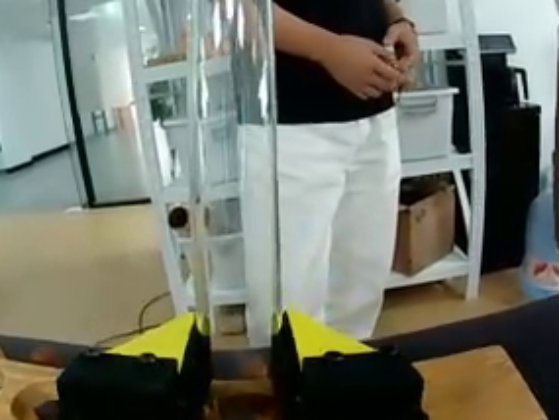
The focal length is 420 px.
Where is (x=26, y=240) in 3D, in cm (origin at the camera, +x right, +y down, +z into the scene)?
(-183.4, 26.5, 262.9)

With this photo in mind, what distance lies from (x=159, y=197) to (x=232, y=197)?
1341 mm

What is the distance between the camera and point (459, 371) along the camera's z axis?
98mm

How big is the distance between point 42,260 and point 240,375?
2.669m

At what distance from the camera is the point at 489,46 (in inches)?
60.04

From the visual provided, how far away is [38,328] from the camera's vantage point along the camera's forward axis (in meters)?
1.598

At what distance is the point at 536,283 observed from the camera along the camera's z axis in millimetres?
1384

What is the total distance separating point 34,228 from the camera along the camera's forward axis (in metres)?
2.854

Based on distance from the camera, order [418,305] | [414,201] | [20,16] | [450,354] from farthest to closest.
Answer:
1. [20,16]
2. [418,305]
3. [414,201]
4. [450,354]

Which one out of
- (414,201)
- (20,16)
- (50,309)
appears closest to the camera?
(414,201)

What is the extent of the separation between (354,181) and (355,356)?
826 millimetres

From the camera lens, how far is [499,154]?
1.482m

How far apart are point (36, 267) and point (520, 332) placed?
2586 millimetres

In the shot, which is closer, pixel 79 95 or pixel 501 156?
pixel 501 156

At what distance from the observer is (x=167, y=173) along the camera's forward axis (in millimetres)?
1420

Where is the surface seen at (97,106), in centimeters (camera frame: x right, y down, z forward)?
(-149.4, -82.6, 309.5)

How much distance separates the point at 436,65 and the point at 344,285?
0.990 metres

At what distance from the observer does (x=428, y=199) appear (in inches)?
56.39

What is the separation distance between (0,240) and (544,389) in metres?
3.363

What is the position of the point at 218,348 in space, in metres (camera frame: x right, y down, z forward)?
(-0.015, 0.035, 0.100)

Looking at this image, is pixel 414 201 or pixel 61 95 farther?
pixel 61 95

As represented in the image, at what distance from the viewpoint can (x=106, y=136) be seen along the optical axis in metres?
3.192
